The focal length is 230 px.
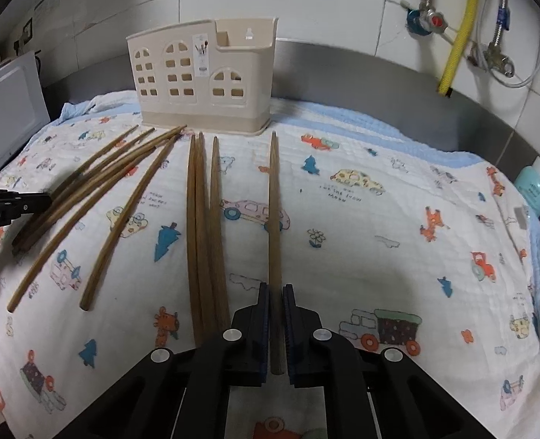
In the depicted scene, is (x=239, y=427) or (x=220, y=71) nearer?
(x=239, y=427)

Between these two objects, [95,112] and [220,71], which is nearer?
[220,71]

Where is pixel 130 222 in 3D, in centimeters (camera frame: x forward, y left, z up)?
(16.3, 11.3, -0.1)

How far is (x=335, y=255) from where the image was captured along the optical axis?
155 mm

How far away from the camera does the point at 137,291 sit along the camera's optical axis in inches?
4.98

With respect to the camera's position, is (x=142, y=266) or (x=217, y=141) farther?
(x=217, y=141)

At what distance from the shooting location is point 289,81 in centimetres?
31.7

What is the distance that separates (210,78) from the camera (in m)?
0.219

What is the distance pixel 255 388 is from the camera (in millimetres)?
95

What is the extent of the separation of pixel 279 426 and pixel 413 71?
43.4 cm

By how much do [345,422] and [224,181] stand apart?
0.193 m

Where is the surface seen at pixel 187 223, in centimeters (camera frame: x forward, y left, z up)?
(16.3, 6.0, -0.3)

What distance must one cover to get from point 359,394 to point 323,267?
0.105m

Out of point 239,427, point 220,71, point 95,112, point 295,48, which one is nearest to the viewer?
point 239,427

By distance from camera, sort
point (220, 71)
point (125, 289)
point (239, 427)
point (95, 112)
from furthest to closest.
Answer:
point (95, 112), point (220, 71), point (125, 289), point (239, 427)

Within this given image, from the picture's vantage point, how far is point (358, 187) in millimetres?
207

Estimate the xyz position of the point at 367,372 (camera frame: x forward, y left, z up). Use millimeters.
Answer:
(57, -31, -48)

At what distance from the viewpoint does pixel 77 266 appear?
5.19 inches

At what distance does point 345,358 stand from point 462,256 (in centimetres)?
18.2

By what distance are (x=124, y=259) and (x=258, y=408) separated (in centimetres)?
13.1

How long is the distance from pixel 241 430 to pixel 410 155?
34.6cm

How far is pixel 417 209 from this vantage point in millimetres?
193

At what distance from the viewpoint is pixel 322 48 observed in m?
0.267
